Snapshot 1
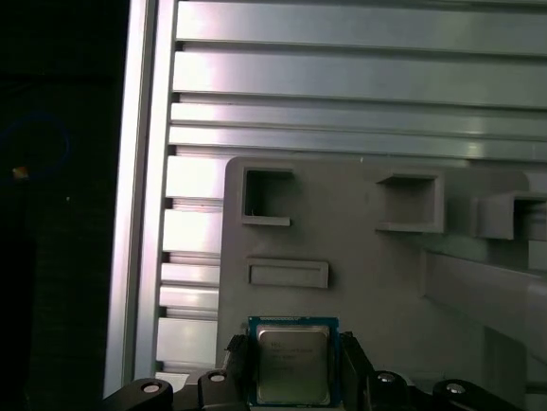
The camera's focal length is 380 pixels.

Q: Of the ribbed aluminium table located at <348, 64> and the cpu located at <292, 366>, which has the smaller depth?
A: the cpu
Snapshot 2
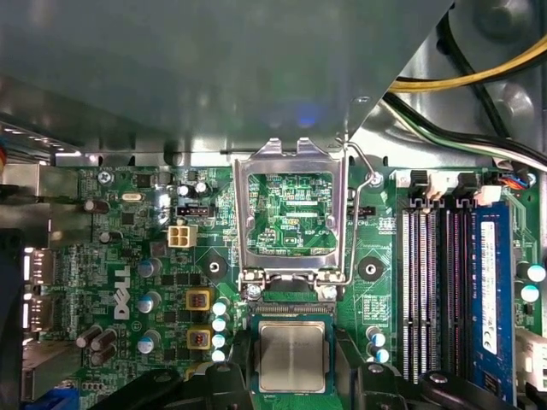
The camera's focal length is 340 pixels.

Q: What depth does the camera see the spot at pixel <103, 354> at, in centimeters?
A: 15.8 centimetres
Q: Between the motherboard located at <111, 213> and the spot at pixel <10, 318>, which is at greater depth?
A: the motherboard located at <111, 213>
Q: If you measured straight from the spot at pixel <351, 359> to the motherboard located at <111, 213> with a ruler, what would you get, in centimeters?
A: 13.1 centimetres
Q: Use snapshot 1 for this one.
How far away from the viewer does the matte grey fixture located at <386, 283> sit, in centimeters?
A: 26.5 centimetres
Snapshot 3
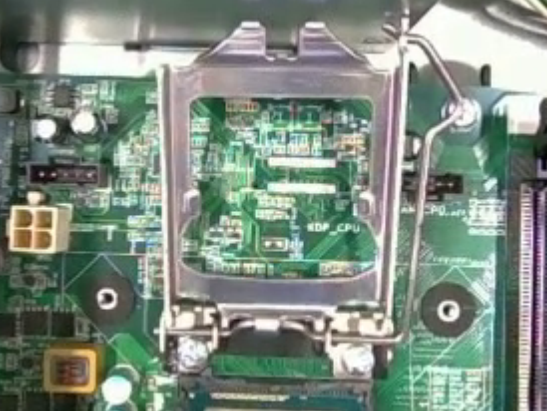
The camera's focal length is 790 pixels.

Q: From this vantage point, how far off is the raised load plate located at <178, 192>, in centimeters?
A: 16.6 centimetres
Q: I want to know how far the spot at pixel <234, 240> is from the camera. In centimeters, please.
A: 17.7 centimetres
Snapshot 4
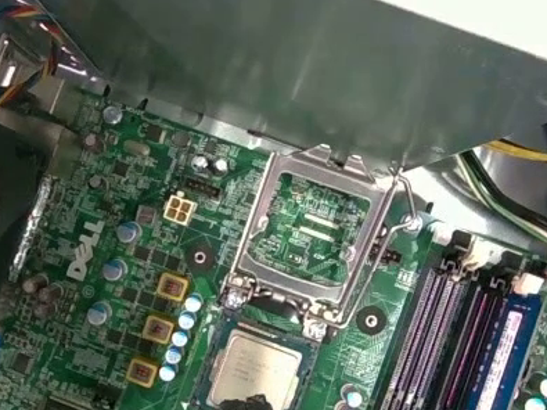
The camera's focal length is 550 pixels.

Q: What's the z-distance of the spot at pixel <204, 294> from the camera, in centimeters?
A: 22.7 centimetres
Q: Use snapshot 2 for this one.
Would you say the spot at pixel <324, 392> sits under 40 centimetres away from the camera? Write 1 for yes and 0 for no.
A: 1
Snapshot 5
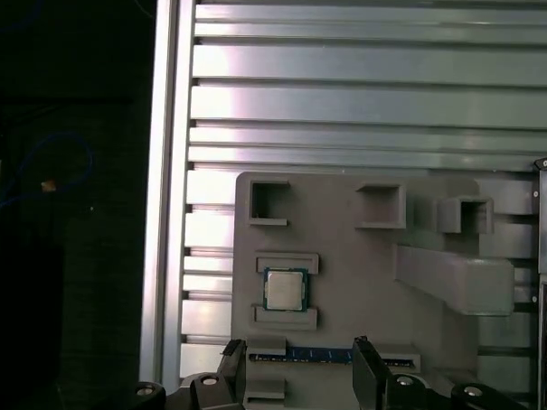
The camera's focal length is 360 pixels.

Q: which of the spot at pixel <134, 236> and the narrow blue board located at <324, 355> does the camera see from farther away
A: the spot at pixel <134, 236>
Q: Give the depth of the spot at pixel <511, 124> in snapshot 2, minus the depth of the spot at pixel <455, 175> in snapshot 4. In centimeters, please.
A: -7.3 centimetres
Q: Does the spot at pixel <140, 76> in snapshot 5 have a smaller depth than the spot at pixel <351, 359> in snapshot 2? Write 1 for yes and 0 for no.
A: 0
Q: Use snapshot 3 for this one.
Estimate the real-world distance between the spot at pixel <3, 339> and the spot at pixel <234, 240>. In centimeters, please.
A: 5.7 centimetres
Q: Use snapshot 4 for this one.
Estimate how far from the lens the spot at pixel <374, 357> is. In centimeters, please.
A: 23.1 centimetres
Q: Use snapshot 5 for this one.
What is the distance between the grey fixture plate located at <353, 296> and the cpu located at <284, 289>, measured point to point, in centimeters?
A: 6.3 centimetres
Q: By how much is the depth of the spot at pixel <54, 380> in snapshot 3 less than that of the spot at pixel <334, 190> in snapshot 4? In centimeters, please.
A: 6.5 centimetres
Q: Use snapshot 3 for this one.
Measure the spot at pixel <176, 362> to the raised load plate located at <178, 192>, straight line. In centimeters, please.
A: 3.8 centimetres
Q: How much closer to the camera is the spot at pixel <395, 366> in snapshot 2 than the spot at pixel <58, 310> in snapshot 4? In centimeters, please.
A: 6.0 centimetres
